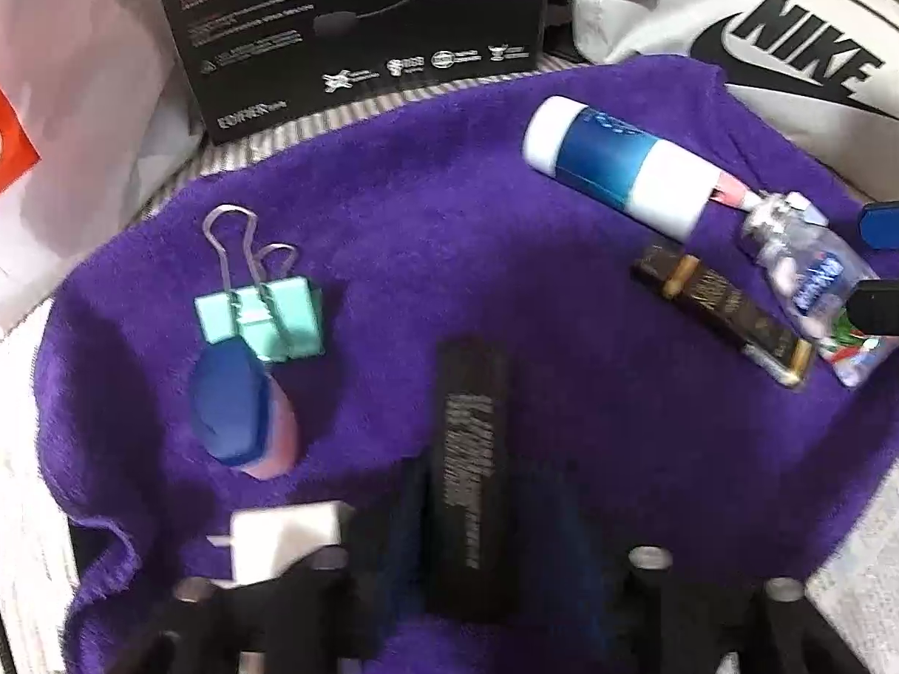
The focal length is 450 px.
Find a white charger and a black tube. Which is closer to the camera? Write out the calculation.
White charger: pixel (289, 536), depth ≈ 9.4 cm
Black tube: pixel (470, 474), depth ≈ 11.7 cm
Compare the depths: 9.4 < 11.7
Closer to the camera: white charger
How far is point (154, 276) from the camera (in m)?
0.14
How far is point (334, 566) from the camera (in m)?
0.07
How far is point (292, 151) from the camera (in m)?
0.15
